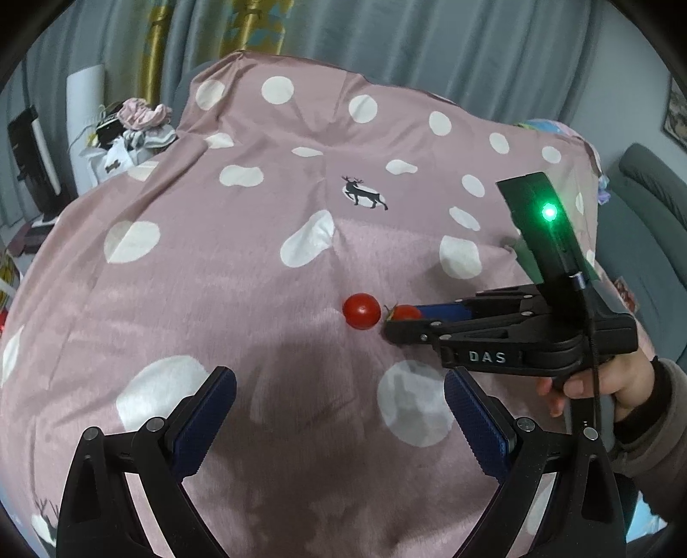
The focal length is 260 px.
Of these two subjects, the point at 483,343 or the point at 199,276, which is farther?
the point at 199,276

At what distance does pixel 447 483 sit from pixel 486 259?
277mm

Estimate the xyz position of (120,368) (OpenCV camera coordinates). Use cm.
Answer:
(-15.3, 5.2, 13.0)

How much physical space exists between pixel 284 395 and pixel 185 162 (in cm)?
37.5

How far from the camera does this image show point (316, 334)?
16.8 cm

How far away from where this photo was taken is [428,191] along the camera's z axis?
1.529 ft

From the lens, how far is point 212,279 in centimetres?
21.0

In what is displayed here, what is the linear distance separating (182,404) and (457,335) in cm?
14.1

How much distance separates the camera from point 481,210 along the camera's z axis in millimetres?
496

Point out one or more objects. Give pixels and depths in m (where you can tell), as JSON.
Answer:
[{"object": "grey sofa", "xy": [653, 241]}, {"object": "held tomato", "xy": [406, 312], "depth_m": 0.211}, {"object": "free tomato", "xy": [362, 311], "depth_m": 0.202}, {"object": "pink cloth", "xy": [258, 279], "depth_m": 0.223}]

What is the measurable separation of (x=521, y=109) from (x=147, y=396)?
1568 millimetres

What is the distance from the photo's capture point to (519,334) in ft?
0.370

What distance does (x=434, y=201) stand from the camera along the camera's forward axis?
1.458 ft

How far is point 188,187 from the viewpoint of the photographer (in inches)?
11.52

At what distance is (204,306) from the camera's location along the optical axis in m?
0.189

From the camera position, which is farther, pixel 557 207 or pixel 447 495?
pixel 447 495

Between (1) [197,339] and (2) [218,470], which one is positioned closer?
(2) [218,470]

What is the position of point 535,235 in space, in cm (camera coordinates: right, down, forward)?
(9.6, -2.9, 10.3)
